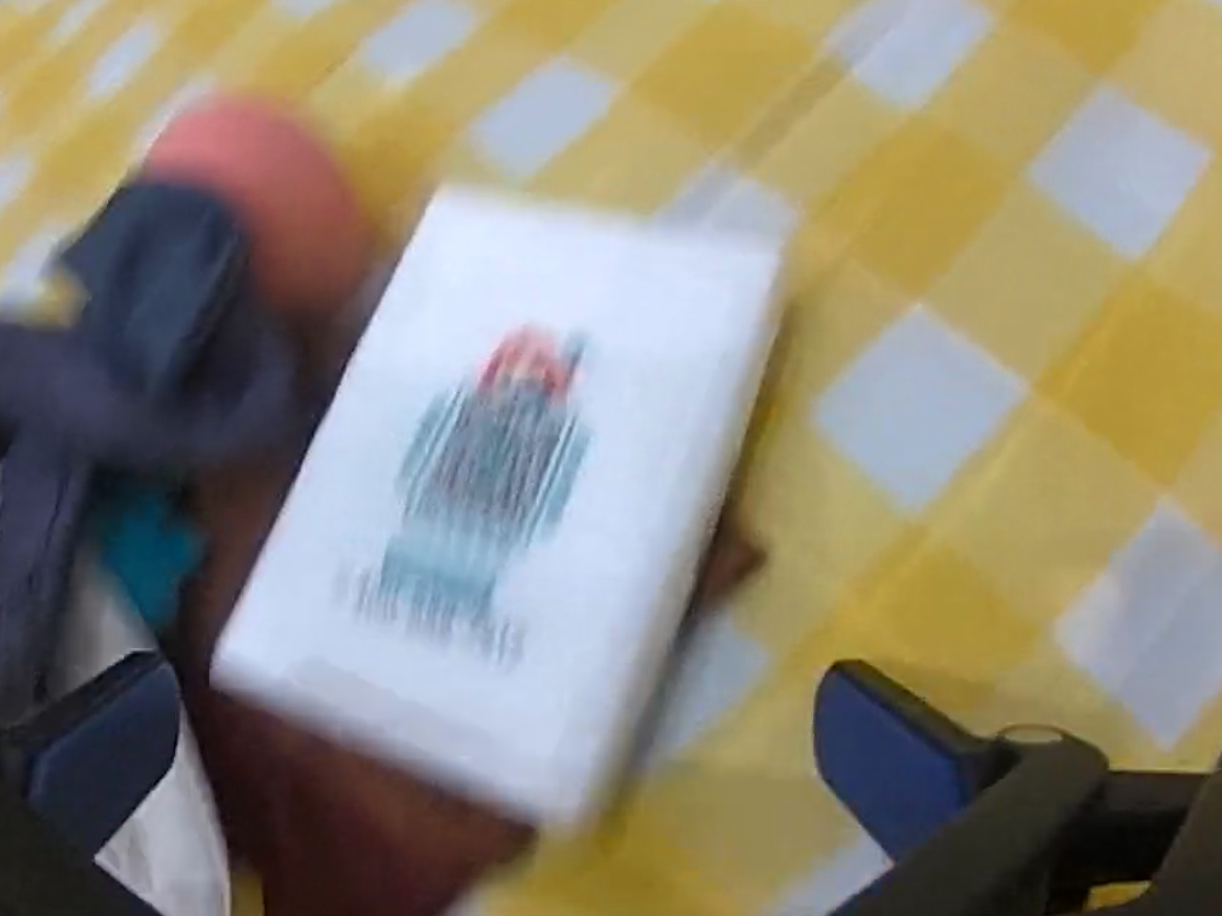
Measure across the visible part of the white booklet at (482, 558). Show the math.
Real size ≈ 8.9 cm
Opposite edges: (396, 762), (628, 218)
Size in pixels = √((628 - 396)² + (762 - 218)²) = 591 px
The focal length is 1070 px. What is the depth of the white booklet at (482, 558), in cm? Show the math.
Distance = focal length · real size / size in pixels = 1070 · 8.9 / 591 = 16.1 cm
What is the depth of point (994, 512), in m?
0.148
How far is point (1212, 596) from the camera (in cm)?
12.8
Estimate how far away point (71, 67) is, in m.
0.324
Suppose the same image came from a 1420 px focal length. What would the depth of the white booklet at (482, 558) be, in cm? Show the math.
Distance = focal length · real size / size in pixels = 1420 · 8.9 / 591 = 21.4 cm
